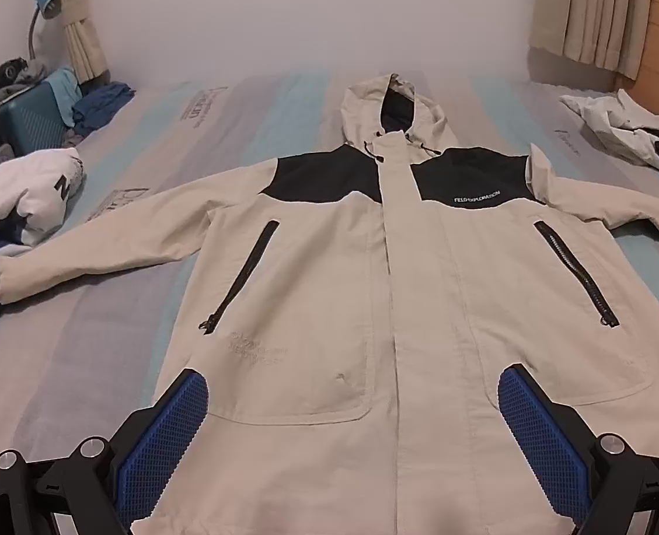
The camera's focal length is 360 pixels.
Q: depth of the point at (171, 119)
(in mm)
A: 924 mm.
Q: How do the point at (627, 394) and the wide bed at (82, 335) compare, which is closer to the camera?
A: The point at (627, 394).
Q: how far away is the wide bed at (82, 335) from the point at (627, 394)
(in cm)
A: 59.3 cm.
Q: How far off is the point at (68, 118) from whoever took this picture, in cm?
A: 93.8 cm.
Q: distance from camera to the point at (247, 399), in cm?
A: 28.6 cm.
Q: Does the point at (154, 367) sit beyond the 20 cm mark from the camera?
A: Yep.
